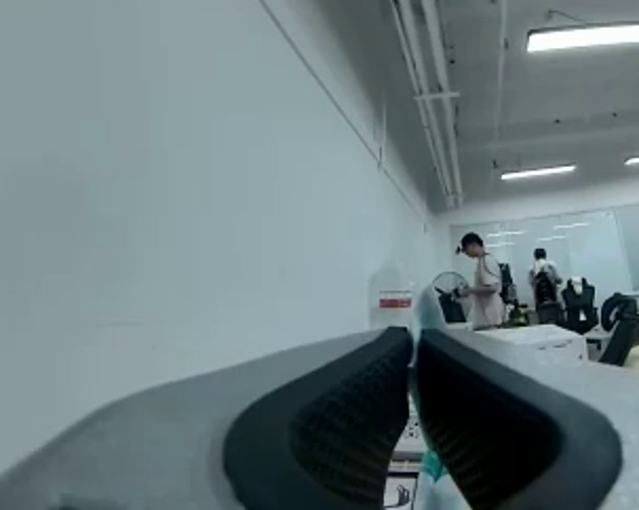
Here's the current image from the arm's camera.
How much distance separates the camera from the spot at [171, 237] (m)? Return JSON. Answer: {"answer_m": 0.749}
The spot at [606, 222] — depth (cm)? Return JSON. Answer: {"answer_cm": 361.1}
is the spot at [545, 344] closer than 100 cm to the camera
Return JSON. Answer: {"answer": true}
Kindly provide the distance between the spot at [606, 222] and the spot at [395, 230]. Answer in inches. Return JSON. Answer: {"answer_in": 148.6}
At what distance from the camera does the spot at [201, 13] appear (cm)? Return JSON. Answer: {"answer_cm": 73.9}
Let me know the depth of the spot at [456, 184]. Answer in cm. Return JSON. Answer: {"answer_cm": 420.0}
